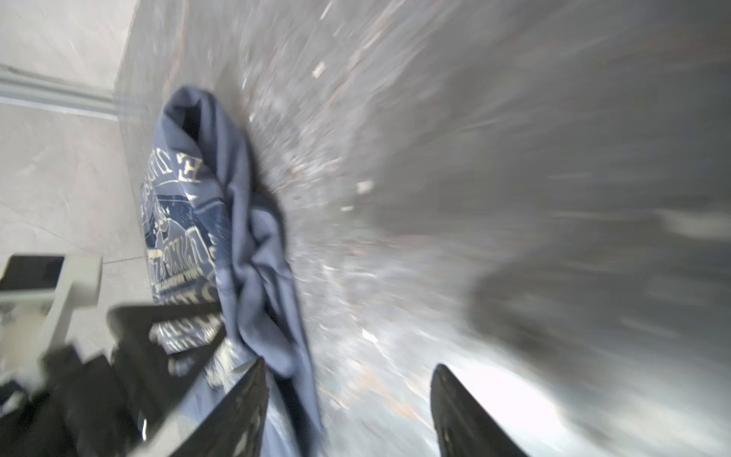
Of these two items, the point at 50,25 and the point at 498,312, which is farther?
the point at 50,25

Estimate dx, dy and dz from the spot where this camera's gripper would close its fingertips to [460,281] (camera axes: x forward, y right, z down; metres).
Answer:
(0.016, 0.047, -0.029)

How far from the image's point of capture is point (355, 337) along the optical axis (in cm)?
15.1

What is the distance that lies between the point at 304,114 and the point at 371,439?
0.19m

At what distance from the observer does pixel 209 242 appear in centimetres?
17.2

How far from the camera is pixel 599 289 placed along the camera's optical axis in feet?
0.27

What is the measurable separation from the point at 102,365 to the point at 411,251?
0.586 feet

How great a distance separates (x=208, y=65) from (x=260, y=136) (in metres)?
0.10

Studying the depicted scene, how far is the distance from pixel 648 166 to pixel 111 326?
0.25 metres

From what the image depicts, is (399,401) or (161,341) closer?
(399,401)

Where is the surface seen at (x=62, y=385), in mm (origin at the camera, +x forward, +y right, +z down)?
(130, -148, 76)

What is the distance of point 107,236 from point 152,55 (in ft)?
1.13

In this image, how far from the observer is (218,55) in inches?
8.25

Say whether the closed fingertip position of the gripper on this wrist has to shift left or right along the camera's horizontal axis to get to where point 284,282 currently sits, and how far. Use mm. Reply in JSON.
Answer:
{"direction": "left", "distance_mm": 47}

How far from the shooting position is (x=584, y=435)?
0.294 ft

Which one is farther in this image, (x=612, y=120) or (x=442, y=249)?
(x=442, y=249)

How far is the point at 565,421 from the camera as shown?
0.303 ft

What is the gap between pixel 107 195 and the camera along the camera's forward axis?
481mm

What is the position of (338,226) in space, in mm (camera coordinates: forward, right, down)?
(150, -8, 0)

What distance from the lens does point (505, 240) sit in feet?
0.32

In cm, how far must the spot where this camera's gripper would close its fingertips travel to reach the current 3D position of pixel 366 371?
6.3

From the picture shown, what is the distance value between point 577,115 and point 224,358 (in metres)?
0.23

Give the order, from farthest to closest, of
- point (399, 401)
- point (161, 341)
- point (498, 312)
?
1. point (161, 341)
2. point (399, 401)
3. point (498, 312)

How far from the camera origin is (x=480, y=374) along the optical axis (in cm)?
10.9

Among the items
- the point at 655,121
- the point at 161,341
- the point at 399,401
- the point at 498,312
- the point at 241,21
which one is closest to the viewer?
the point at 655,121

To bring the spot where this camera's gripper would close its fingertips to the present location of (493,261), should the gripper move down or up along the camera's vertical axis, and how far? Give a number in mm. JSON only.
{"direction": "up", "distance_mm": 38}

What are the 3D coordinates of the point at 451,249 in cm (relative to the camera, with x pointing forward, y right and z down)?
(11.1, 4.3, 0.9)
